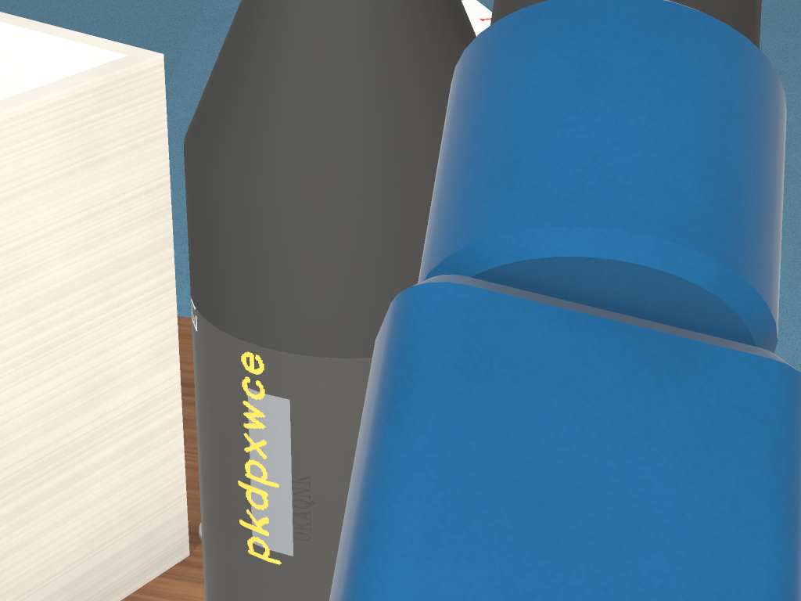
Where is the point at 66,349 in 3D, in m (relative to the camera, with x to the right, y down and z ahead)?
(-0.095, 0.014, 0.516)

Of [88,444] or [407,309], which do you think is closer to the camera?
[407,309]

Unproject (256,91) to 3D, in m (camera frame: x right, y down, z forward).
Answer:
(-0.030, -0.044, 0.381)

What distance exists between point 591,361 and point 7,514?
30.0 cm

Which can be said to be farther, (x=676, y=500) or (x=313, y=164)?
(x=313, y=164)

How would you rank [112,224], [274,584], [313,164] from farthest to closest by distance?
[112,224]
[274,584]
[313,164]

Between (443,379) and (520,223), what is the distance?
0.026 m

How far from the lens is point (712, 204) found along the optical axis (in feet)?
0.847

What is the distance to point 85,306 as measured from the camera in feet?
1.698

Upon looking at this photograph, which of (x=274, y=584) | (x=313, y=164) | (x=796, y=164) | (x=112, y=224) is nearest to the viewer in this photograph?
(x=313, y=164)

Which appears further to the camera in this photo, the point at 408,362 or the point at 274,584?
the point at 274,584

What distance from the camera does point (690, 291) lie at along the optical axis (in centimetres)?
25.6

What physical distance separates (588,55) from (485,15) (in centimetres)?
28.7

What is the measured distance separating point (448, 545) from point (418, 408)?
0.020 metres

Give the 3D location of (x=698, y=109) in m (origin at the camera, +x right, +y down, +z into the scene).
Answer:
(0.044, -0.028, 0.265)

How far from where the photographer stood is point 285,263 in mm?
384

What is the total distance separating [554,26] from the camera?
274 mm

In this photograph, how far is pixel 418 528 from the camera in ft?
0.772

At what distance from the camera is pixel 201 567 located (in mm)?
583

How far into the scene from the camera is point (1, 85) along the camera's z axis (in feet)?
1.814

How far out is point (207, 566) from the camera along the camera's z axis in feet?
1.455

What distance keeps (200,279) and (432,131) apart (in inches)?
2.58

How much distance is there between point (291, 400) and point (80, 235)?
0.442 feet
